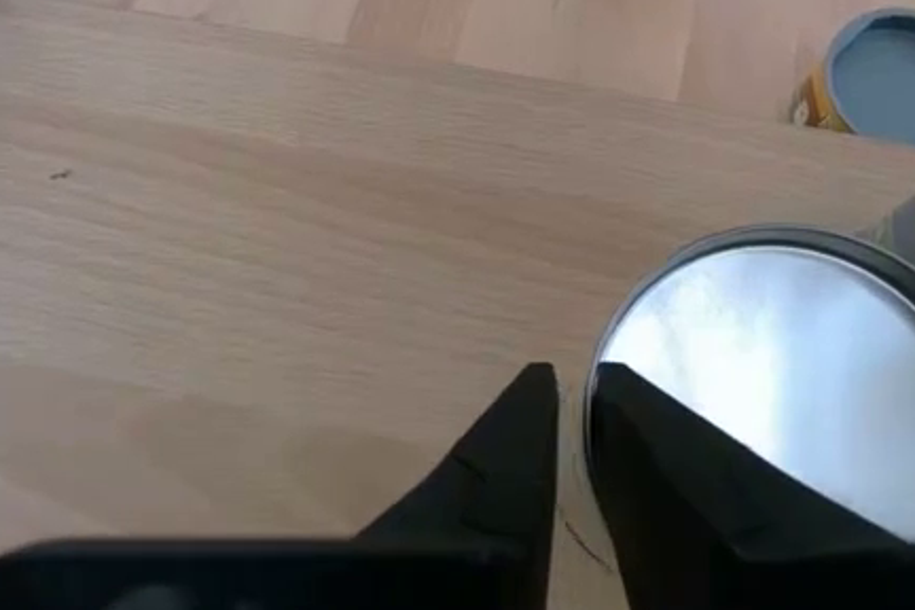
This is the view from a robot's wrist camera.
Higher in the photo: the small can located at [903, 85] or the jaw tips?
the small can located at [903, 85]
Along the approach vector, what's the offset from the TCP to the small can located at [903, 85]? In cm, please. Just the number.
17.1
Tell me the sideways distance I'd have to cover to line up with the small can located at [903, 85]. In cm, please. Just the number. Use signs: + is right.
13.8
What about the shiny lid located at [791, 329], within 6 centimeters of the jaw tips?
yes
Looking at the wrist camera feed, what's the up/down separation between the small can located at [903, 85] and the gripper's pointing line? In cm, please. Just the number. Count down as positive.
-3.1
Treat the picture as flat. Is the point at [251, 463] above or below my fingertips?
below
